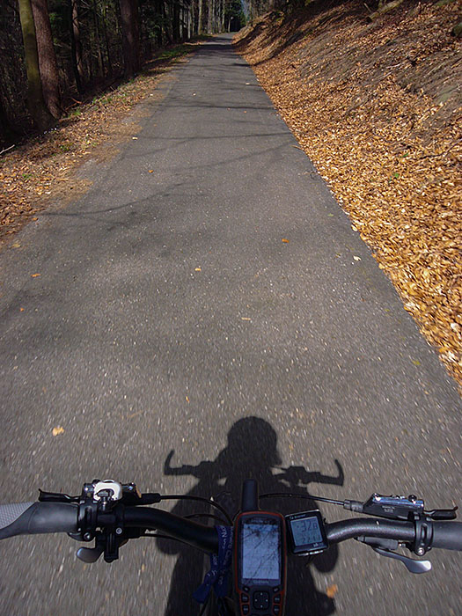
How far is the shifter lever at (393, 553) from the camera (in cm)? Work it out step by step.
Edges: (365, 536), (428, 572)
Actual span ~ 8.8 cm
Span in pixels = sqrt((428 - 365)**2 + (572 - 536)**2) = 73 px
Focal length ~ 500 px
Depth = focal length * actual span / span in pixels = 500 * 8.8 / 73 = 60.3 cm
